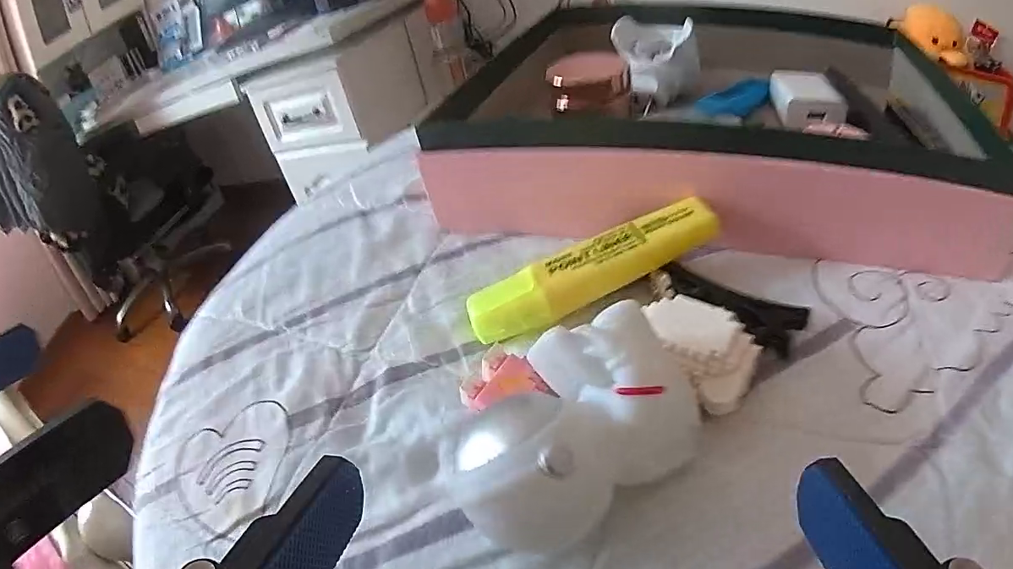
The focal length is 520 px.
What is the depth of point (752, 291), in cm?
20.4
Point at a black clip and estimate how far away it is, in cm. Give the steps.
Location: (746, 303)
Edge pixels: (668, 289), (796, 334)
Size in pixels = sqrt((796 - 668)**2 + (334 - 289)**2) = 136 px
Actual size ~ 5.3 cm
Depth = focal length * actual size / size in pixels = 520 * 5.3 / 136 = 20.3 cm
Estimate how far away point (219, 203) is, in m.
1.925
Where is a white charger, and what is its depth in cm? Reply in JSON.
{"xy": [805, 99], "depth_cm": 27.5}
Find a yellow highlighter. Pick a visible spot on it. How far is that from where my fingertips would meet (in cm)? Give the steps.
Where the fingertips would meet: pixel (581, 459), depth ~ 12.9 cm
Yellow highlighter: pixel (594, 264), depth ~ 19.6 cm
Forward = object depth - fingertip depth = 19.6 - 12.9 = 6.7 cm
Right of the fingertips ~ 0.6 cm
Down from the fingertips ~ -5.6 cm
Straight-line distance = sqrt(forward**2 + right**2 + down**2) = sqrt(6.7**2 + 0.6**2 + (-5.6)**2) = 8.8 cm
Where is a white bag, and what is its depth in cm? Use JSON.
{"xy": [654, 53], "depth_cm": 30.6}
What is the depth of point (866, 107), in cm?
25.0
